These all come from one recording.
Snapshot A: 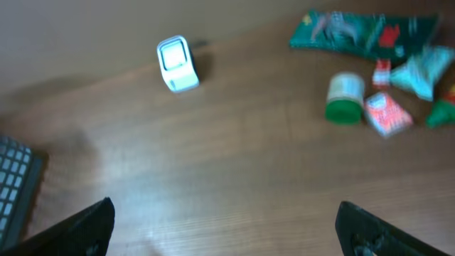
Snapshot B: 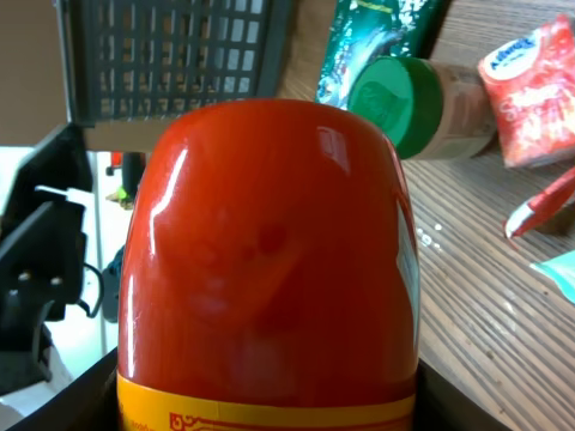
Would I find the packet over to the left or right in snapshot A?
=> Right
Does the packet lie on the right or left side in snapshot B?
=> Right
